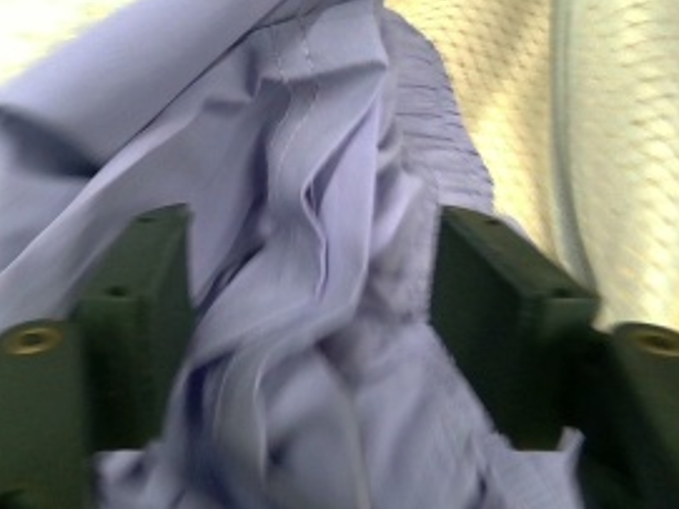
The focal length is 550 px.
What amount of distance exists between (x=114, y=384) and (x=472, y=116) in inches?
6.88

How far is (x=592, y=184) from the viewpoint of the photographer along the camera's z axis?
7.67 inches

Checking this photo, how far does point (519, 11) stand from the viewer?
22.4 centimetres

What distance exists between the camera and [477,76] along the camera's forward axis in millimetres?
215

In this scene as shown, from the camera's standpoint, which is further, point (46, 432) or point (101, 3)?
point (101, 3)

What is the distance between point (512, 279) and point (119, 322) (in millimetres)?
55

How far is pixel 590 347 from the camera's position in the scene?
3.07 inches

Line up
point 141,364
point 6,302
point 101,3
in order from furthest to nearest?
point 101,3 > point 6,302 > point 141,364

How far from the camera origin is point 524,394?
3.17 inches

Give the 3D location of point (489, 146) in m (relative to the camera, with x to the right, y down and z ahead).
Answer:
(0.055, -0.040, 0.208)

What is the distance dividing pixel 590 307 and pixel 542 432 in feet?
0.066

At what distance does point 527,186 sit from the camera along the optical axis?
0.672 feet

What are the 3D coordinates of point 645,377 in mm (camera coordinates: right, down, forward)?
(34, 14, 66)

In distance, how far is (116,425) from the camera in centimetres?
7.2

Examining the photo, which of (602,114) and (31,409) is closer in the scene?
(31,409)

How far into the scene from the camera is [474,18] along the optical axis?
8.72 inches

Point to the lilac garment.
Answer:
[296, 199]
